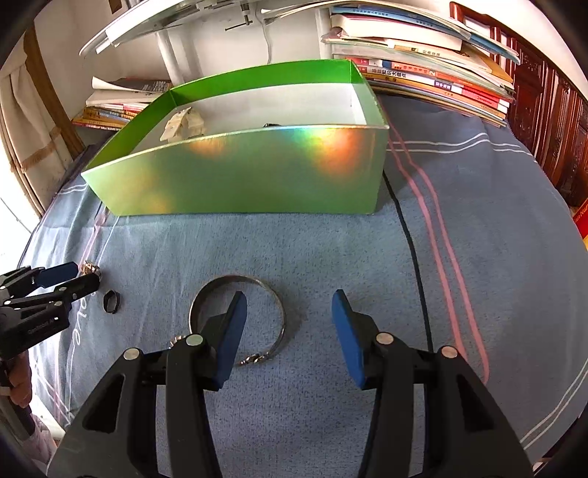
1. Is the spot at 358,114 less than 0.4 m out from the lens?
yes
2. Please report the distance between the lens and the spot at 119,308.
143 mm.
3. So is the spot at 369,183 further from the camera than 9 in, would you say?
no
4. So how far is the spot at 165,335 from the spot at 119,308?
Around 59 mm, point to point.
